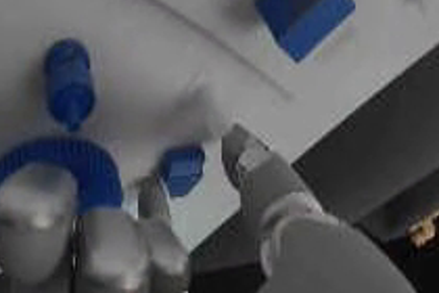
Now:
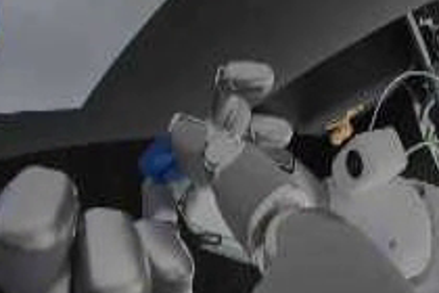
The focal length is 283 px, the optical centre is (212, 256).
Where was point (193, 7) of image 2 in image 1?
[314, 163]
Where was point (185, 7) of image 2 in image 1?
[306, 164]
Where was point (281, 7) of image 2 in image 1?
[392, 148]
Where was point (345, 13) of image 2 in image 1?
out of view
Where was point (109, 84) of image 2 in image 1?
[220, 232]
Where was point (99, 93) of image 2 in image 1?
[209, 240]
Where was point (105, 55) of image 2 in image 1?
[223, 213]
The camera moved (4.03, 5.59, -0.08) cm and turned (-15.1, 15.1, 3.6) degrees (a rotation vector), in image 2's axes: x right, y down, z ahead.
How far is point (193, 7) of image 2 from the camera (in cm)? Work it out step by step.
In image 1: (314, 163)
Lens distortion: too large to triangulate
Depth by eye ≈ 22.5 cm
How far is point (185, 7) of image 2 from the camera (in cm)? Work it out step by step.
In image 1: (306, 164)
Lens distortion: too large to triangulate
Depth by eye ≈ 22.0 cm
